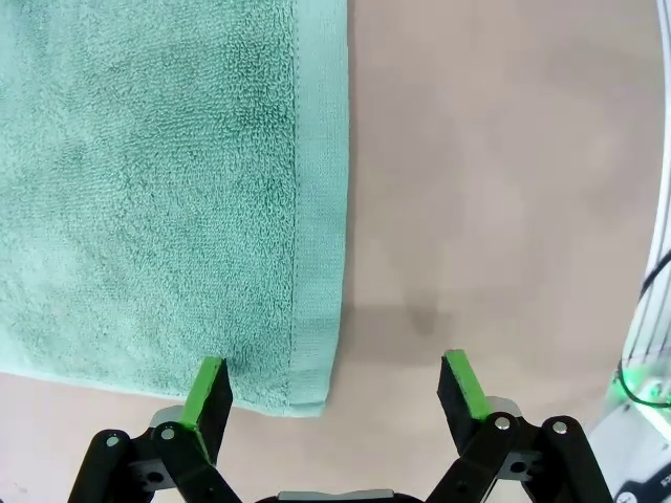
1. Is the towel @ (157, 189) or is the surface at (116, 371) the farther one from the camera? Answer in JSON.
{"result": "surface at (116, 371)"}
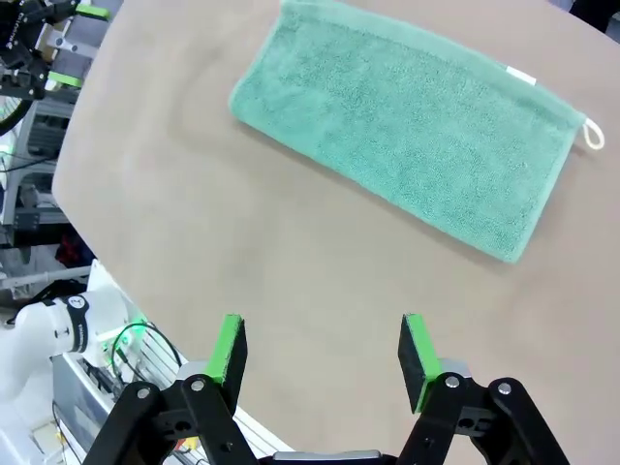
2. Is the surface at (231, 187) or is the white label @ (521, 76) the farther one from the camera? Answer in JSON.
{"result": "surface at (231, 187)"}
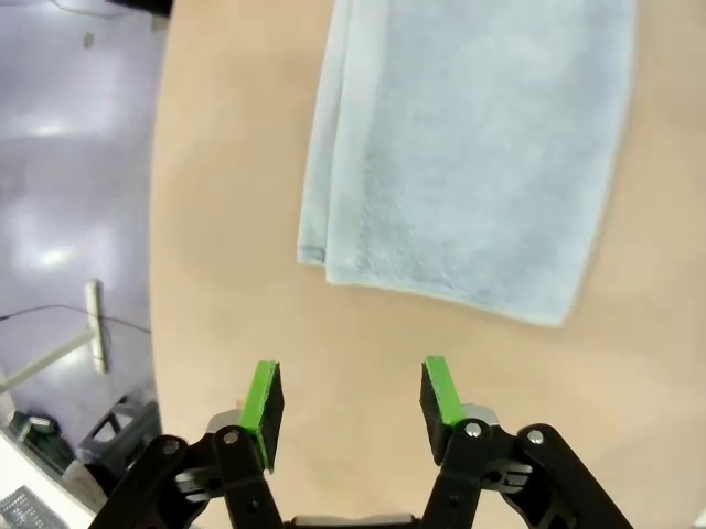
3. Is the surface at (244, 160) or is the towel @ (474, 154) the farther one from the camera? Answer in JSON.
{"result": "surface at (244, 160)"}
